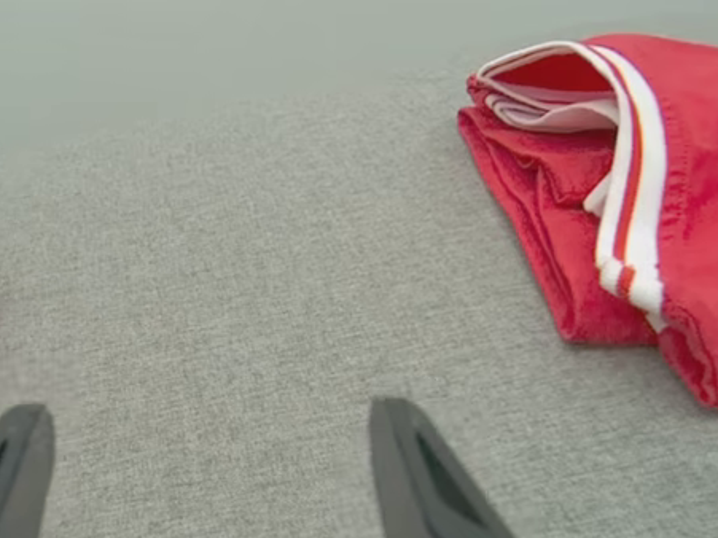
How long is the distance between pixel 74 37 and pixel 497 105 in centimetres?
46.3

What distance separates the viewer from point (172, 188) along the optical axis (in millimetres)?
329

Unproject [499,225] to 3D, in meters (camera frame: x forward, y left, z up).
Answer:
(0.289, -0.046, 0.014)

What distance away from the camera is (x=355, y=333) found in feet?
0.791

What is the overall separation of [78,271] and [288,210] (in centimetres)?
8.2

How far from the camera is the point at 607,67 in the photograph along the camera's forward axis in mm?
276

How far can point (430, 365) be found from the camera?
0.754ft

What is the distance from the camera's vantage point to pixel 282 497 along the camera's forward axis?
7.53 inches

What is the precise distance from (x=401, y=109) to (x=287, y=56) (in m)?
0.374

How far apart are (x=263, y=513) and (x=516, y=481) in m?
0.061

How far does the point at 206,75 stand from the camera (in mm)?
711

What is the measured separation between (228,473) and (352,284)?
0.086 meters

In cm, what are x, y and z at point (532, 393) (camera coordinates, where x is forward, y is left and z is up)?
(22.0, -4.5, -3.4)

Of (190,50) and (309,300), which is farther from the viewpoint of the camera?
(190,50)

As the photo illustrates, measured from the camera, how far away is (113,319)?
0.822ft

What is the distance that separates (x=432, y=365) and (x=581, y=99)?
122mm

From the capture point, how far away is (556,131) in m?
0.313

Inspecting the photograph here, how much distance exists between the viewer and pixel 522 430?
0.688 ft

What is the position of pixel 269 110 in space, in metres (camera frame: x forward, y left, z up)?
(0.393, 0.044, 0.076)

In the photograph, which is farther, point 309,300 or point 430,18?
point 430,18
